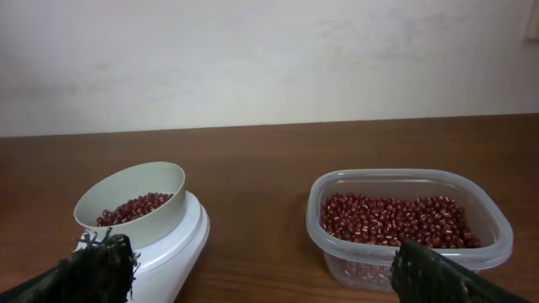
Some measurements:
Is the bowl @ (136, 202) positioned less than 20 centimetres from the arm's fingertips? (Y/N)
N.
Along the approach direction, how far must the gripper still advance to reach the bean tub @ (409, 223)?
14.4 centimetres.
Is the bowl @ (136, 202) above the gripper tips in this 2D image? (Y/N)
Y.
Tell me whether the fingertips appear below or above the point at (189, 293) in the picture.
Above.
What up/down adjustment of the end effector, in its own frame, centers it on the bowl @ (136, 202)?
Down by 13.5 centimetres.
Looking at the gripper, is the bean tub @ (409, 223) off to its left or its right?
Right.
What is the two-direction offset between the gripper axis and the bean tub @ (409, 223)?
Right by 14.0 centimetres, then down by 10.5 centimetres.
